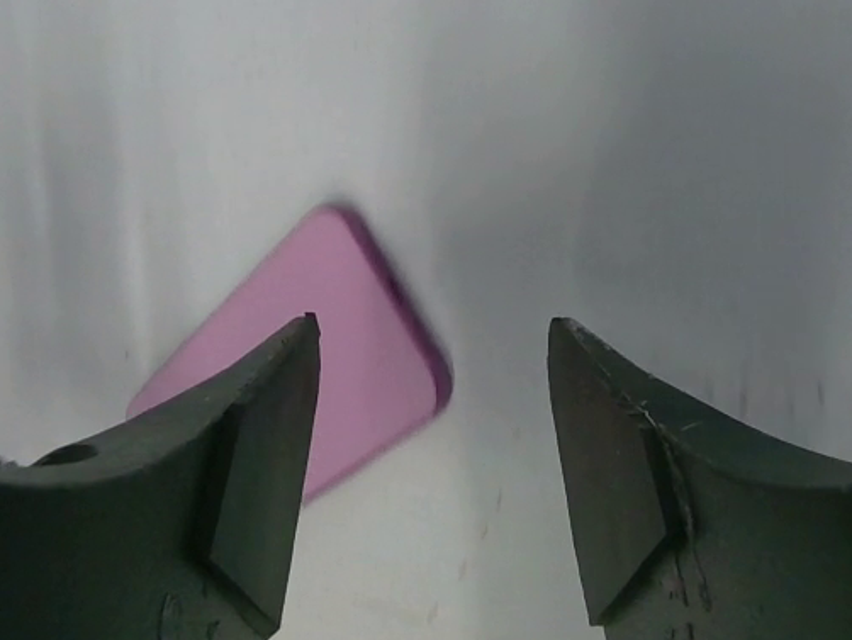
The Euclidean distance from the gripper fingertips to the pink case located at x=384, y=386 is 4.8 centimetres.
